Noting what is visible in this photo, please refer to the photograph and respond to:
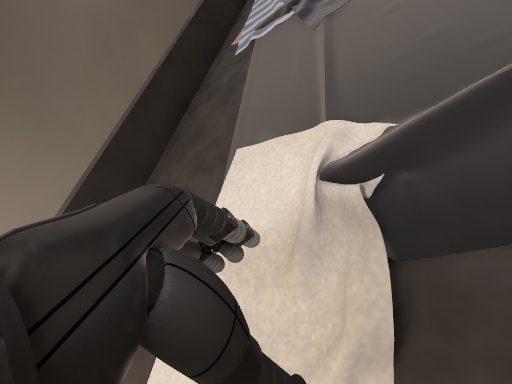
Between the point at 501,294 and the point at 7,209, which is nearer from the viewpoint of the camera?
the point at 501,294

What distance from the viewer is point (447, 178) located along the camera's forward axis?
0.179 m

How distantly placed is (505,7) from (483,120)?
0.114 m

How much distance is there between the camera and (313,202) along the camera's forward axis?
0.217 m

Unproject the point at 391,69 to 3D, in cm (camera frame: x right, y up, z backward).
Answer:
(12.1, 11.0, -26.2)

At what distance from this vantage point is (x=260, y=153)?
1.046 ft

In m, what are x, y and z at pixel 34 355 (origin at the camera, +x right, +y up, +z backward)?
(-0.033, -0.024, -0.044)

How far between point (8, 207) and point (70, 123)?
0.217 metres

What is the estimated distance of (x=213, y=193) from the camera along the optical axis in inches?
13.31

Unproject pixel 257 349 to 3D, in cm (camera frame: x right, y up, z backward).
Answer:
(0.0, -4.8, -9.0)

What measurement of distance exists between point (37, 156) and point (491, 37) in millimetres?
749

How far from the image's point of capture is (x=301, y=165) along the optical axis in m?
0.263

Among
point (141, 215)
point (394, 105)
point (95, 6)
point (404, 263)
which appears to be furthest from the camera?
point (95, 6)

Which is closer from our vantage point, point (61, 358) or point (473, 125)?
point (61, 358)

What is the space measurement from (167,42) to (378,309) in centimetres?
93.6

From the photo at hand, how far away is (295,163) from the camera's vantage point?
26.9 cm

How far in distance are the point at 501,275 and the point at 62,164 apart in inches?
29.64

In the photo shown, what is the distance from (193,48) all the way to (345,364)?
1.930ft

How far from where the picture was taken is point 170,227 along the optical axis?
0.091 metres

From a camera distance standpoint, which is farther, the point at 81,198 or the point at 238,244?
the point at 81,198

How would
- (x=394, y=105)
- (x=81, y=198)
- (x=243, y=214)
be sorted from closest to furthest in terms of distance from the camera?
(x=394, y=105)
(x=243, y=214)
(x=81, y=198)

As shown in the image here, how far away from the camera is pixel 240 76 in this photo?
477mm

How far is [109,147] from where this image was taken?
444 mm
